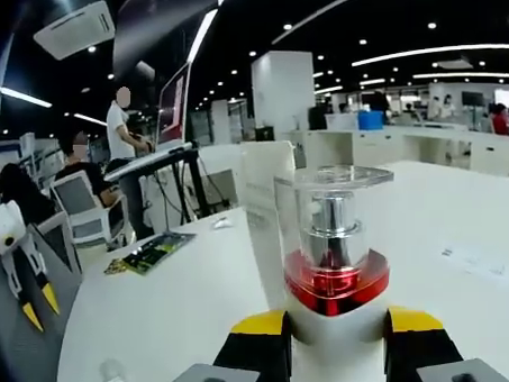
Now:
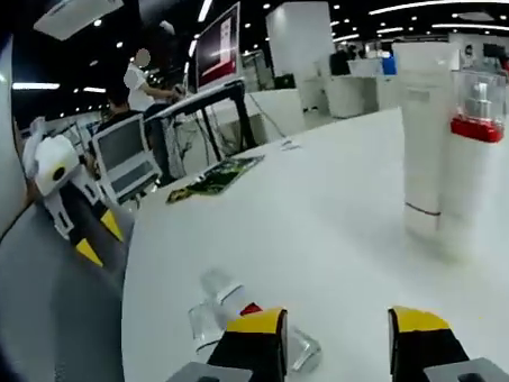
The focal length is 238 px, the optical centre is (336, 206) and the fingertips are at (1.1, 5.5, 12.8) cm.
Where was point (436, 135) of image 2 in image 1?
[278, 277]
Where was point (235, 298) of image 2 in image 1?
out of view
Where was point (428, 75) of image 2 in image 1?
[267, 192]
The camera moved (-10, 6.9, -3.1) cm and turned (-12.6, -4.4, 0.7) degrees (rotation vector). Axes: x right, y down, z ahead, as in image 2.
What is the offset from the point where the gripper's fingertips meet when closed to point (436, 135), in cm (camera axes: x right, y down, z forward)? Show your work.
Match in image 1: (278, 277)
Lens distortion: too large to triangulate
Estimated depth ≈ 17.0 cm
Right of the camera ≈ 7.8 cm
Down from the camera ≈ -5.6 cm
Offset = (right, down, depth) − fingertips = (7.8, -5.6, 17.0) − (1.1, 5.5, 12.8) = (6.7, -11.1, 4.2) cm
Is that point where the fingertips would close? no
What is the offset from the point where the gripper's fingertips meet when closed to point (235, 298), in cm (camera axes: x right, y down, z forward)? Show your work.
Match in image 1: out of view, so can't triangulate
Estimated depth ≈ 15.6 cm
Right of the camera ≈ -7.6 cm
Down from the camera ≈ 6.8 cm
Offset = (right, down, depth) − fingertips = (-7.6, 6.8, 15.6) − (1.1, 5.5, 12.8) = (-8.7, 1.3, 2.8) cm
Is that point where the fingertips would close? no
